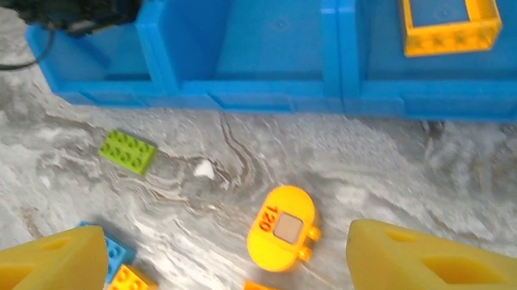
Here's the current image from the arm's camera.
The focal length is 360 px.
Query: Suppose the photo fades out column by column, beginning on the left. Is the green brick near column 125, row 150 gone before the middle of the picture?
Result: yes
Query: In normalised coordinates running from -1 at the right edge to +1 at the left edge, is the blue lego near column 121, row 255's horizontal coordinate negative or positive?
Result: positive
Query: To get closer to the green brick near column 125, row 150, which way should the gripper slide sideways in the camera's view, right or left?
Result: left
